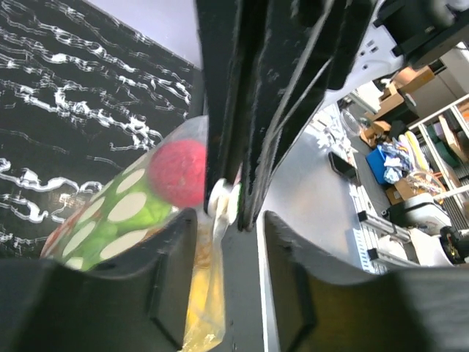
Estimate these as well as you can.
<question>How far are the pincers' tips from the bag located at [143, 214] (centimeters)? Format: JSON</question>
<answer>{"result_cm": 5.4}</answer>
